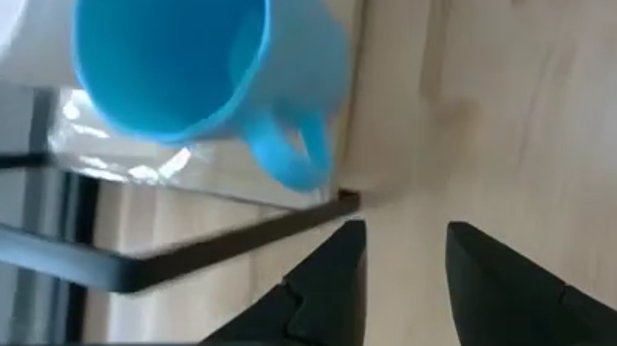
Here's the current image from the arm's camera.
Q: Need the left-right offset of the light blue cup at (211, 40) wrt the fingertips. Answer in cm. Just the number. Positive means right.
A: -8.2
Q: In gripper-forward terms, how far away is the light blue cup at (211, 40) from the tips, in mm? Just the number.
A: 144
